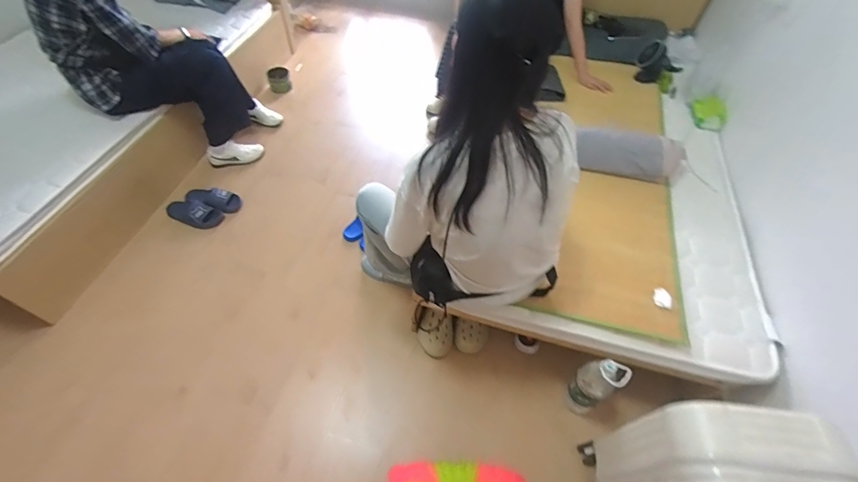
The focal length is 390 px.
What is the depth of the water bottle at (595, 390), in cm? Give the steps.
Edge pixels: (569, 408), (627, 367)
True span ≈ 23.9 cm
Span in the image = √((627 - 569)² + (408 - 367)²) = 71 px
Depth = focal length · true span / span in the image = 390 · 23.9 / 71 = 131.3 cm
